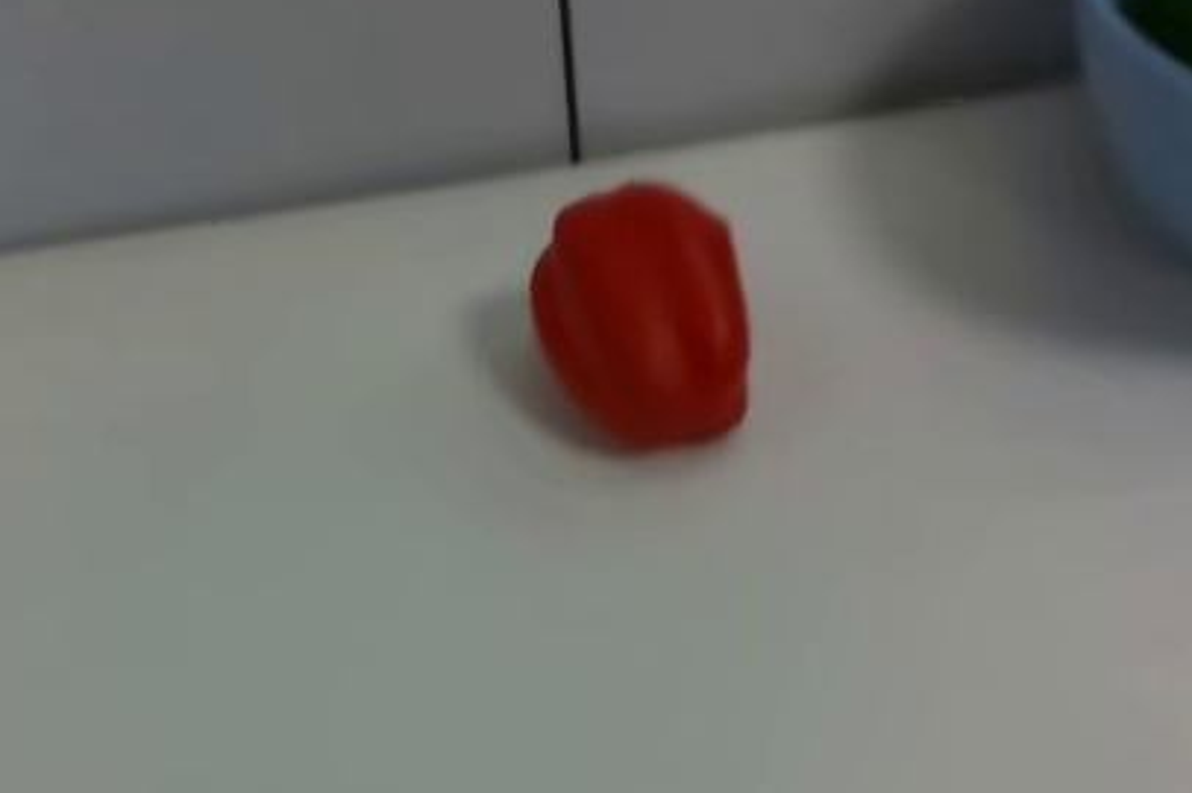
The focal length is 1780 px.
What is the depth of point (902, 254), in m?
0.613
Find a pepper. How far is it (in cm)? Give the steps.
Location: (641, 315)
Edge pixels: (625, 183), (654, 449)
Size in pixels = √((654 − 625)² + (449 − 183)²) = 268 px
Real size ≈ 8.2 cm
Depth = focal length × real size ÷ size in pixels = 1780 × 8.2 ÷ 268 = 54.5 cm
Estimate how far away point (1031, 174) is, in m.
0.630
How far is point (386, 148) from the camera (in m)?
0.665
